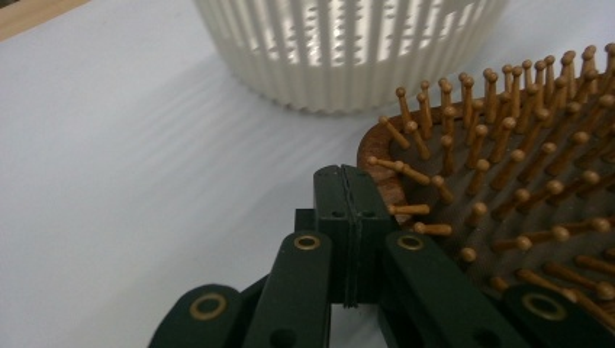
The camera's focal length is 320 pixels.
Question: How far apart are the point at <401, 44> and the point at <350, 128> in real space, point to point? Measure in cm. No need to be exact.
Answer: Around 4 cm

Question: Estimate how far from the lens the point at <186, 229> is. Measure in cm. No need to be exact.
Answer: Around 12 cm

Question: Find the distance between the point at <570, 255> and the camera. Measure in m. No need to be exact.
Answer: Around 0.09 m

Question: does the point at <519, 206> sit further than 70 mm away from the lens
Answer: Yep

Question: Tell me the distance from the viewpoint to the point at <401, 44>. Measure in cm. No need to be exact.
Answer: Around 10 cm

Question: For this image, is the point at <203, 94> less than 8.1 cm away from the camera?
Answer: Nope

